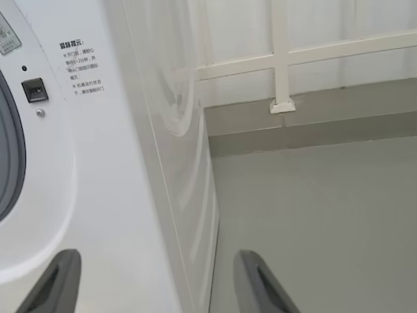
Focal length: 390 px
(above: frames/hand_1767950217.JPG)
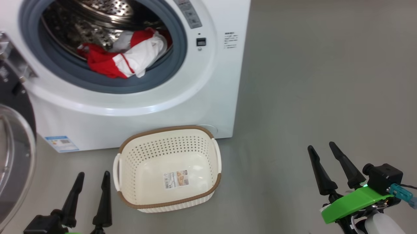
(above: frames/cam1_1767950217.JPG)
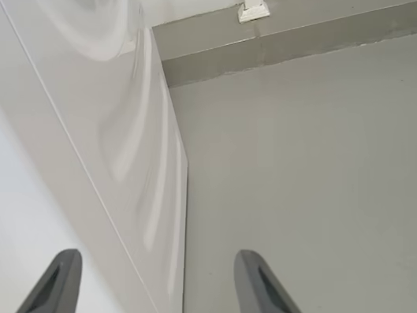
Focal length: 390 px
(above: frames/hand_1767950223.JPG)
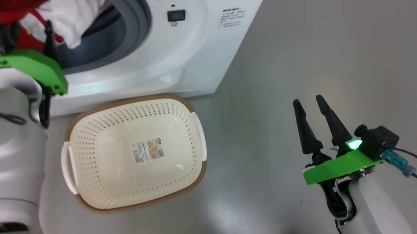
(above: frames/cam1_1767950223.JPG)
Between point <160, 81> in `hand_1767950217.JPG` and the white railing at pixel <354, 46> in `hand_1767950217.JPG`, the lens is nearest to point <160, 81> in `hand_1767950217.JPG`.
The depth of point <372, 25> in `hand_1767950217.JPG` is 115.4 cm.
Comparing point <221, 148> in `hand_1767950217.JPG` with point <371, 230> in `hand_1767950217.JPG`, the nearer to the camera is point <371, 230> in `hand_1767950217.JPG`.
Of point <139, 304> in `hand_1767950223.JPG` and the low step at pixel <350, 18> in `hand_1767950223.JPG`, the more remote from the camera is the low step at pixel <350, 18> in `hand_1767950223.JPG`.
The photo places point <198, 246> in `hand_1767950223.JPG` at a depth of 58.1 cm.
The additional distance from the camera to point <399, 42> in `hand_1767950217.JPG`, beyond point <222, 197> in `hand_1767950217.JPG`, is 16.6 cm.
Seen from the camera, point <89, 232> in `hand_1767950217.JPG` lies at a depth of 42.6 cm.
